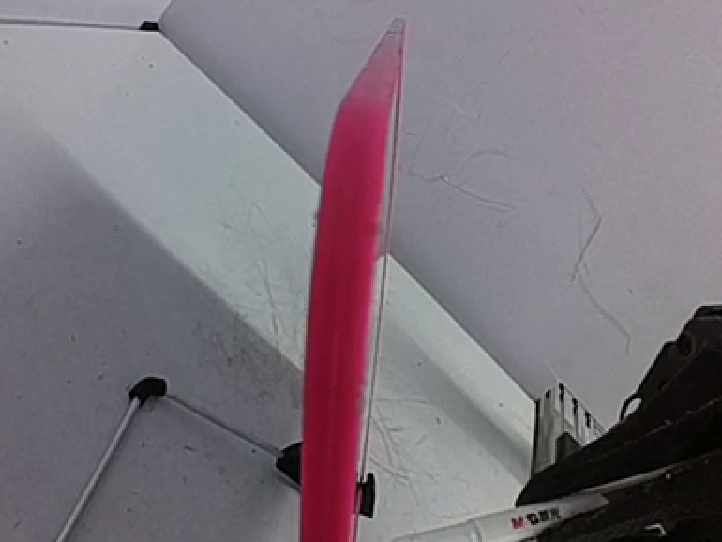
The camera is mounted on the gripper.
Measured from the camera, the spot at pixel (602, 346) is 779 mm away.
Looking through the camera, the spot at pixel (578, 387) is about 800 mm away.
The camera is separated from the spot at pixel (201, 312) by 463 mm.
The distance between the camera and the spot at pixel (518, 351) comes out to 809 mm.
